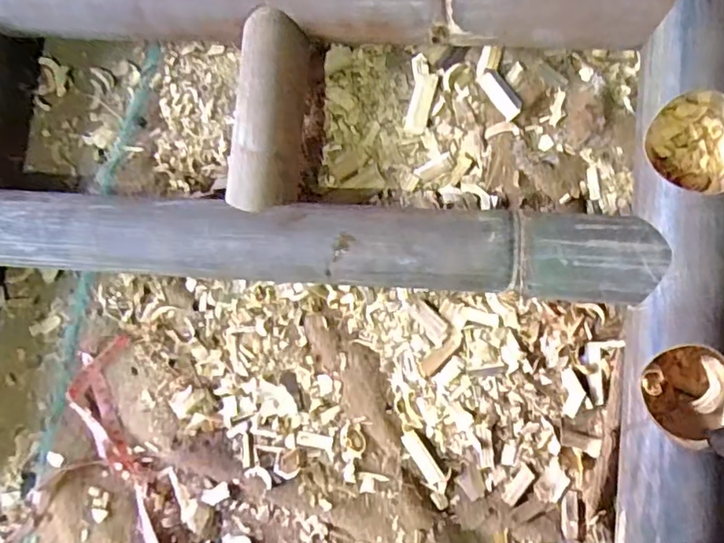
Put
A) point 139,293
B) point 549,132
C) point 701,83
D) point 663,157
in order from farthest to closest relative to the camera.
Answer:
point 139,293 > point 549,132 > point 663,157 > point 701,83

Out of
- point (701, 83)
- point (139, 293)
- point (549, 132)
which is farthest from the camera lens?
point (139, 293)

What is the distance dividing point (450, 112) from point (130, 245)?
11.26 inches

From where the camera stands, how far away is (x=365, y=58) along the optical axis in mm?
517

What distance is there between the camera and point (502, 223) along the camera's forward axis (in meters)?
0.42

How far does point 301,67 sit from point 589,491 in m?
0.42

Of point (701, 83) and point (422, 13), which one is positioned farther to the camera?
point (422, 13)

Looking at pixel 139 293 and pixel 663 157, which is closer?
pixel 663 157

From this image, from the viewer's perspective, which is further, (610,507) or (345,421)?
(345,421)

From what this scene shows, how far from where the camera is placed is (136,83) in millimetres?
569

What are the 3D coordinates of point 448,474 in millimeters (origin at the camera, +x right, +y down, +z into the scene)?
(75, 169, 478)

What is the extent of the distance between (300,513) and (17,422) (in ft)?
0.88

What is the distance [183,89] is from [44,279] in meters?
0.21

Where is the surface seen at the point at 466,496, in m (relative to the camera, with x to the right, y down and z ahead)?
(0.089, 0.186, 0.473)

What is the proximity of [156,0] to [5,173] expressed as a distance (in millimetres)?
220

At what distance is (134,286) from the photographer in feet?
1.80

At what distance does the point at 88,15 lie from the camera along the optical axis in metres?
0.52

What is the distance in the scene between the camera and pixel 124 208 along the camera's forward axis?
0.49 meters

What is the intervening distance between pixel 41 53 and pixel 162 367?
32.5 cm

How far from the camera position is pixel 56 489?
547 millimetres

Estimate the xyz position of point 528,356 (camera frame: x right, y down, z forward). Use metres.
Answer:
(0.142, 0.072, 0.468)

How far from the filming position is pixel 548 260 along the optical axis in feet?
1.33

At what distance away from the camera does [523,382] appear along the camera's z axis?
1.533ft
